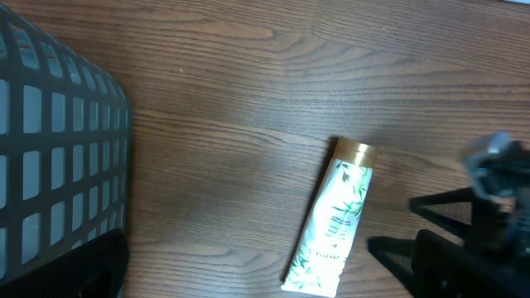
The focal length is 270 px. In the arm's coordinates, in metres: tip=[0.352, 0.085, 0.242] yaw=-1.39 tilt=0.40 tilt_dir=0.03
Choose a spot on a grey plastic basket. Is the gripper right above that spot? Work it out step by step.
Grey plastic basket: pixel (67, 112)
Going straight down, the gripper lands at: (252, 165)
Gap right in the picture: about -0.126 m
Gap up in the picture: about 0.054 m
Picture right, in the arm's axes = (cos(yaw), sin(yaw)) = (cos(-1.39), sin(-1.39)) = (0.180, -0.984)
Picture up, in the arm's axes = (-sin(yaw), cos(yaw)) = (0.984, 0.180)
Move = gap right * picture right + gap up * picture up = -0.126 * (0.180, -0.984) + 0.054 * (0.984, 0.180) = (0.030, 0.134) m
New position = tip + move = (0.352, 0.085) + (0.030, 0.134) = (0.382, 0.219) m
Length of the move = sqrt(0.030^2 + 0.134^2) = 0.137 m
Lined up (within 0.02 m)? 0.137 >= 0.02, so no
